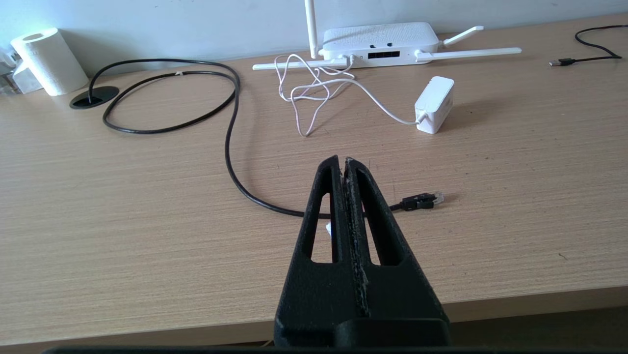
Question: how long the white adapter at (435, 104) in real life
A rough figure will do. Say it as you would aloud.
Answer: seventy-three millimetres

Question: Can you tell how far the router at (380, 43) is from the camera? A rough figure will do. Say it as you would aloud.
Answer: five hundred sixty-four millimetres

